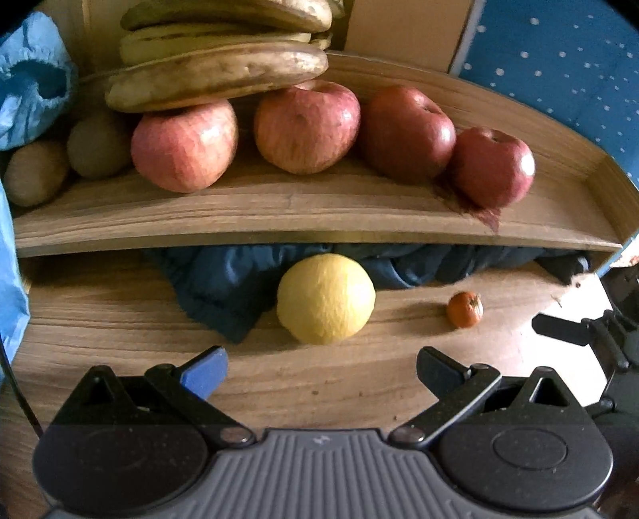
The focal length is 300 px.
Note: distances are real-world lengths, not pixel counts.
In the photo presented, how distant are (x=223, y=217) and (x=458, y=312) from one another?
179 millimetres

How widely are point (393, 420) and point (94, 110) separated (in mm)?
293

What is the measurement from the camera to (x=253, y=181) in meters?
0.18

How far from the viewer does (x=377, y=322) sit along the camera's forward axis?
213mm

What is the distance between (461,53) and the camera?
0.571 feet

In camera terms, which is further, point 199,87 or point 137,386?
point 199,87

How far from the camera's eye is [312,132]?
0.15 m

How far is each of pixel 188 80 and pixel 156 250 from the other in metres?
0.12

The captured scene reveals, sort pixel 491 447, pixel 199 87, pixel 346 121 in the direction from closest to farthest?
1. pixel 491 447
2. pixel 199 87
3. pixel 346 121

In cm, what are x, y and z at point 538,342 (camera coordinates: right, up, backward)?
(20.5, -6.3, -22.1)

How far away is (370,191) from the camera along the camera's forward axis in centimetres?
18.7

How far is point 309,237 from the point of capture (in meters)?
0.17

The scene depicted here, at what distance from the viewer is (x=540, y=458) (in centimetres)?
4.1

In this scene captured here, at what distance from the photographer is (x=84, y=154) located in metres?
0.14

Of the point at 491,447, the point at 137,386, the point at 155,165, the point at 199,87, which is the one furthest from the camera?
the point at 155,165

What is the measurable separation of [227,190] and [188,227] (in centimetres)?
3.5

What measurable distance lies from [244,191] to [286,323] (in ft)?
0.28

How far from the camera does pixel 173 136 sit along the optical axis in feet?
0.40

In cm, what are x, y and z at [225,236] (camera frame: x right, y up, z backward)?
(-5.4, 2.3, -15.9)

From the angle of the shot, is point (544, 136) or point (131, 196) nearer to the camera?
point (131, 196)

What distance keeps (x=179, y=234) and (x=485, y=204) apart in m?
0.21

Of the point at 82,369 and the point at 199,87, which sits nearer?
the point at 199,87

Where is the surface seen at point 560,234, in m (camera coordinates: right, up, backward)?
(0.223, 0.039, -0.208)
